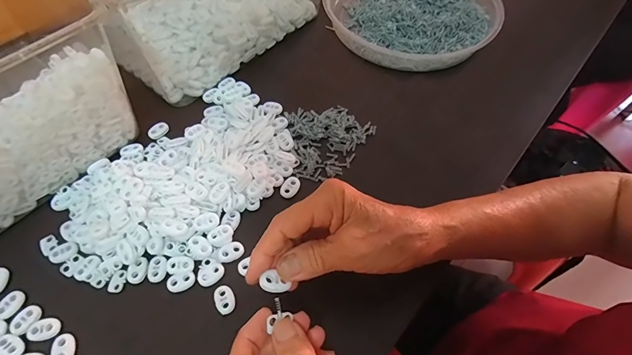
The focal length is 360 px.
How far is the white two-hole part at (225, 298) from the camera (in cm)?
29.2
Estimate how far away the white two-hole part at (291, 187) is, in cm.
34.9
